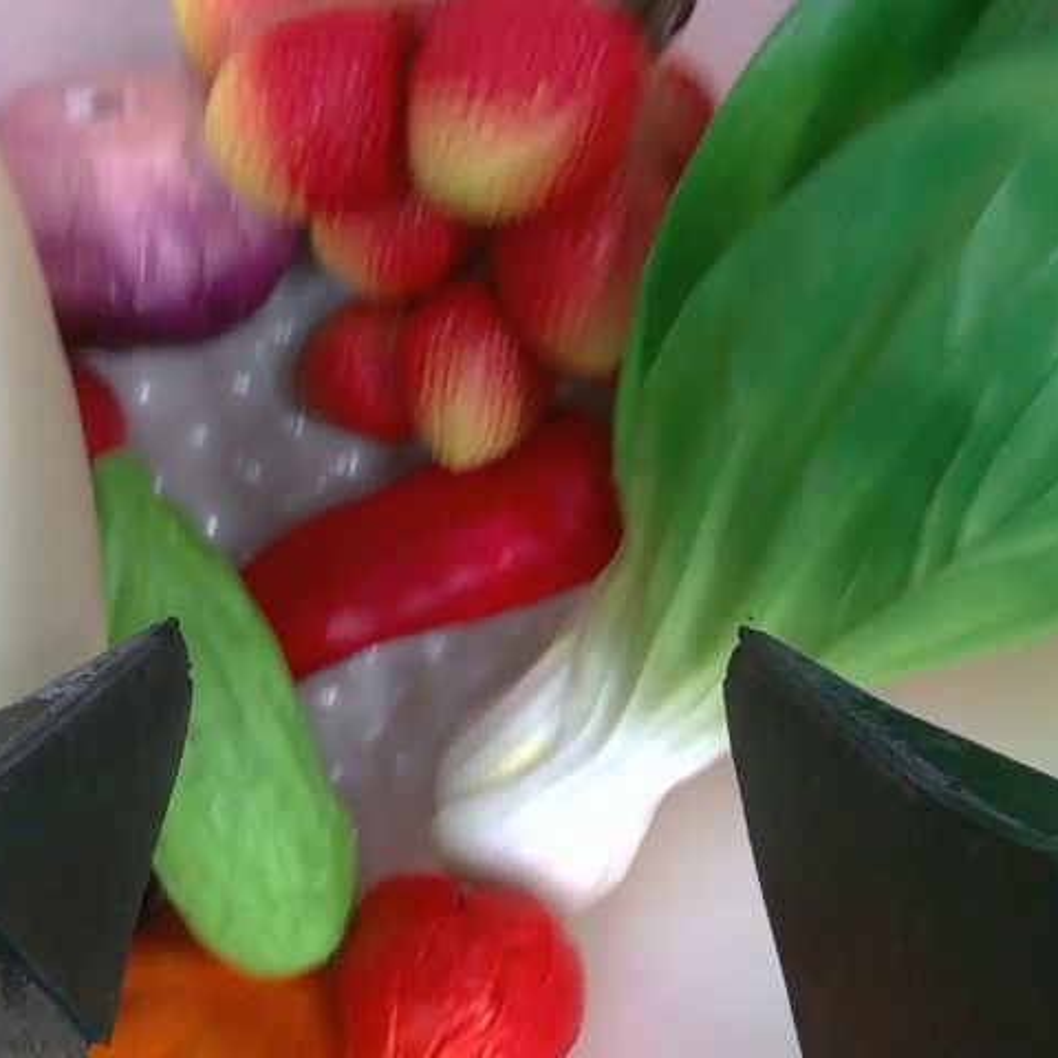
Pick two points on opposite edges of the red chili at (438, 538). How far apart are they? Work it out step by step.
Actual size ≈ 3.7 cm
Edge pixels: (414, 476), (472, 622)
Apparent size = √((472 − 414)² + (622 − 476)²) = 157 px
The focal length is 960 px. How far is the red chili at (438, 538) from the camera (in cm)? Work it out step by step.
Depth = focal length × actual size ÷ apparent size = 960 × 3.7 ÷ 157 = 22.6 cm
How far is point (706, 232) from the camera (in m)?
0.157
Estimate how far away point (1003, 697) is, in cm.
18.6
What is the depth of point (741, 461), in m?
0.150
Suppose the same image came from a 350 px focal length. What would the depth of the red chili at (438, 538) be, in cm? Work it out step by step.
Depth = focal length × actual size ÷ apparent size = 350 × 3.7 ÷ 157 = 8.2 cm
